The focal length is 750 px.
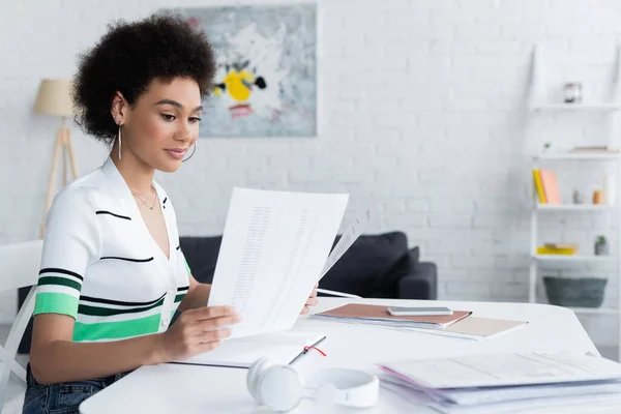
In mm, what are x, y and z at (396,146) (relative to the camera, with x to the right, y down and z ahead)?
(502, -352, 4355)

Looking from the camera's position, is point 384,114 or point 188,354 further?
point 384,114

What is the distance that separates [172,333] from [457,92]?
3.45 m

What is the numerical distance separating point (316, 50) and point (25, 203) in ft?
6.65

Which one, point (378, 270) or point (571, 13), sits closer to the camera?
point (378, 270)

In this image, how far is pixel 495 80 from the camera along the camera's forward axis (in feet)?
14.0

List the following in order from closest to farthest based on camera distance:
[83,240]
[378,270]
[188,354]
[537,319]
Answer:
[188,354] → [83,240] → [537,319] → [378,270]

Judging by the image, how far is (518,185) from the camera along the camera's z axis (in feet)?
14.0

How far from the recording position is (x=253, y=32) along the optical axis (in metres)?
4.43

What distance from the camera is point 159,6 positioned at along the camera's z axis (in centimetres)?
452

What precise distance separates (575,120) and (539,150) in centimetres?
27

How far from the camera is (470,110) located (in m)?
4.28

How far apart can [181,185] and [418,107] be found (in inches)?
58.9

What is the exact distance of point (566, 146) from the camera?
422cm

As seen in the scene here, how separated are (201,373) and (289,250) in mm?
224

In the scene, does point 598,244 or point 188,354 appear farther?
point 598,244

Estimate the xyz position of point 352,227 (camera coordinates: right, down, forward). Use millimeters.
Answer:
(80, 39, 1434)

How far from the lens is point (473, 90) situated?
427 cm

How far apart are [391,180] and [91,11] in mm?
2108

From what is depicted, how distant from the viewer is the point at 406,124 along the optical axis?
171 inches

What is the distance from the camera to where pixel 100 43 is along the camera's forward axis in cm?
157

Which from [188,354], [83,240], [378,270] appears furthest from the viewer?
[378,270]

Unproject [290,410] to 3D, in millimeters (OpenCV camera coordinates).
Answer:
(-25, 251, 923)
